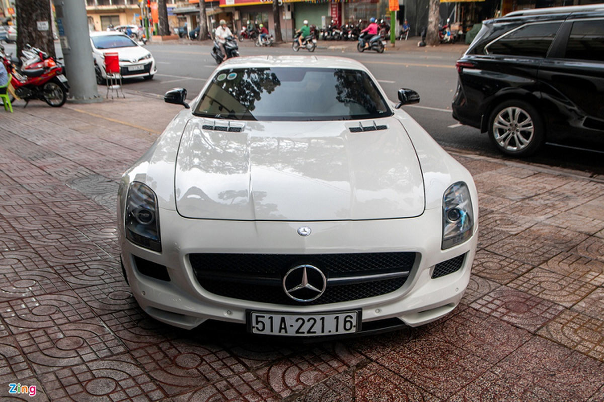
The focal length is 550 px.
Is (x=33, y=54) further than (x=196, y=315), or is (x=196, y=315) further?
(x=33, y=54)

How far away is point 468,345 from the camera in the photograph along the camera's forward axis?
10.2 feet

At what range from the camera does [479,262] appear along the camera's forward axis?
420 centimetres

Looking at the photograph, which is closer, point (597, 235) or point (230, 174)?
point (230, 174)

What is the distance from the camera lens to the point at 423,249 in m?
2.84

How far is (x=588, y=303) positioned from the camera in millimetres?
3568

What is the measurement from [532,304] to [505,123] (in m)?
4.18

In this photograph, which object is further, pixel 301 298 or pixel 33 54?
pixel 33 54

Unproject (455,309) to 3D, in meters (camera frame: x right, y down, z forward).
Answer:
(0.98, 0.69, 3.50)

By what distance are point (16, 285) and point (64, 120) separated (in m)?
7.59

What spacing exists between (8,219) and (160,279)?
9.35 feet

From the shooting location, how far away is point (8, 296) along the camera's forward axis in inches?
142

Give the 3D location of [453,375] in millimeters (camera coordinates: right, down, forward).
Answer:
(779, 898, 2824)

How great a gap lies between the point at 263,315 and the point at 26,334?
1.44 meters

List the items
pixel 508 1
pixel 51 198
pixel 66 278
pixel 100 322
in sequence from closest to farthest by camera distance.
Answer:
1. pixel 100 322
2. pixel 66 278
3. pixel 51 198
4. pixel 508 1

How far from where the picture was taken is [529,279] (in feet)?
12.8

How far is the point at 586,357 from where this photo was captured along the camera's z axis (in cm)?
299

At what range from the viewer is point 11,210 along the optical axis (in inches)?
209

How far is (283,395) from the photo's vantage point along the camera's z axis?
105 inches

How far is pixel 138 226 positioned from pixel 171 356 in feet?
2.39

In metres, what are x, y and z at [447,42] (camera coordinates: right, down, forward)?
(8.10, -8.83, 30.69)

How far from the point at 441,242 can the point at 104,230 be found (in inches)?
123

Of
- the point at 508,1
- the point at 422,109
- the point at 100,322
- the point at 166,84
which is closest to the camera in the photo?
the point at 100,322
